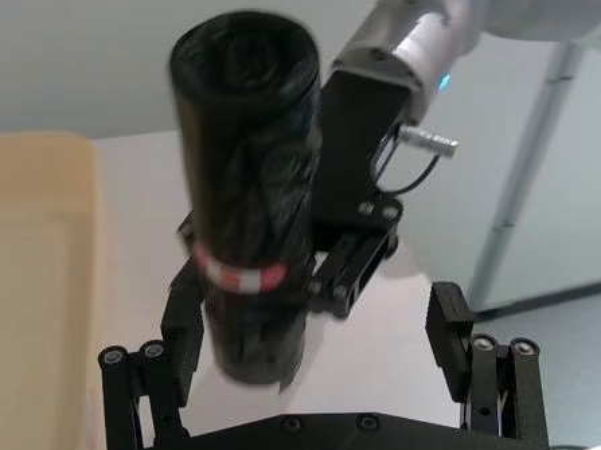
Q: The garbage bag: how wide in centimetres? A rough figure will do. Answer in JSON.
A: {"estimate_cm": 3}
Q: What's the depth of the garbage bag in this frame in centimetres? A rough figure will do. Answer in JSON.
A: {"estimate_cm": 14}
